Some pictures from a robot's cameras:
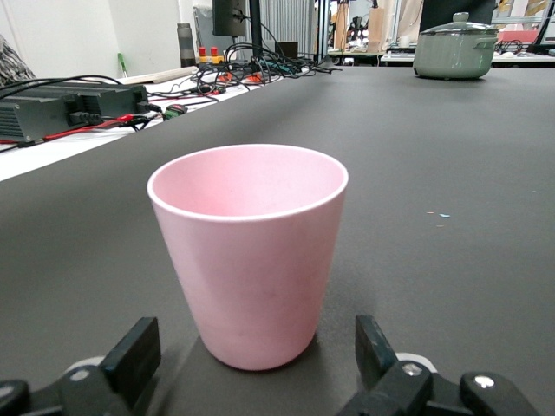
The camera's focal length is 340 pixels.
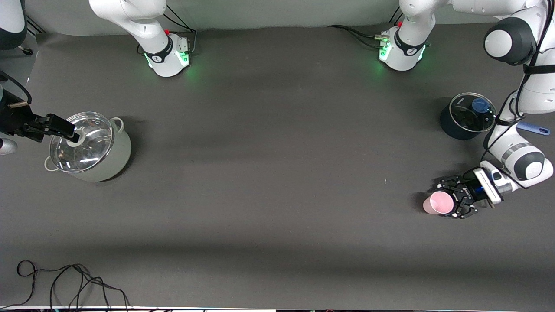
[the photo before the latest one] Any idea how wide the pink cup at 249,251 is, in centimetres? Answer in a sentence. I'd put it at 6.3 centimeters.
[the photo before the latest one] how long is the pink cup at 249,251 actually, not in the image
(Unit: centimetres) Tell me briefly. 9.7 centimeters.
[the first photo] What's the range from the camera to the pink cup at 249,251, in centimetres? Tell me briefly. Roughly 10.4 centimeters from the viewpoint.
